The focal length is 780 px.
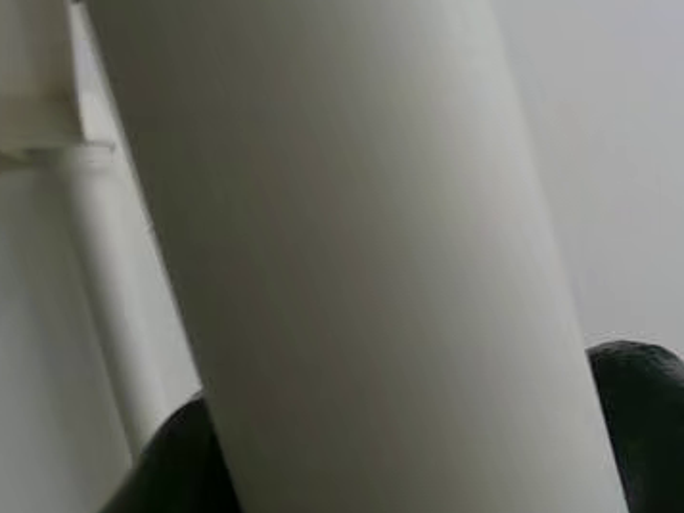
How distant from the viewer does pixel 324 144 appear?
0.059 m

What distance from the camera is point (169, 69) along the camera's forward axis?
62mm

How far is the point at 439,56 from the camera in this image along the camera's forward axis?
0.205ft

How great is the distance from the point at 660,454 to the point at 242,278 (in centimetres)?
3.9

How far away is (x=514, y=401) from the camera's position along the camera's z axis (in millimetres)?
60

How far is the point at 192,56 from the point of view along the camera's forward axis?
2.40 inches

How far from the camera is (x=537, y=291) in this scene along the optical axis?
6.4 centimetres

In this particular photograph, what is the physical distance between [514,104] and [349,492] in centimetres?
3.7

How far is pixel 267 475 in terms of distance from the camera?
0.064m

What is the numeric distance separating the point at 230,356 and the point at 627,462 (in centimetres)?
3.8

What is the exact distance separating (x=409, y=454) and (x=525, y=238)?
0.020 meters

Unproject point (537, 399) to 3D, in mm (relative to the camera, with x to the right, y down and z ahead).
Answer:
(16, 11, 61)

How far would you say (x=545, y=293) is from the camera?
0.211 ft

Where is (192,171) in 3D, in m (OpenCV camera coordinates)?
(-0.012, -0.007, 0.063)

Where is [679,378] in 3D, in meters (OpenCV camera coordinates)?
(0.031, 0.011, 0.070)

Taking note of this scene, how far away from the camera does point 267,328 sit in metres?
0.061

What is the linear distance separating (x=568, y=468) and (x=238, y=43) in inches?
1.63

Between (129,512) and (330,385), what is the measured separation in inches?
0.87
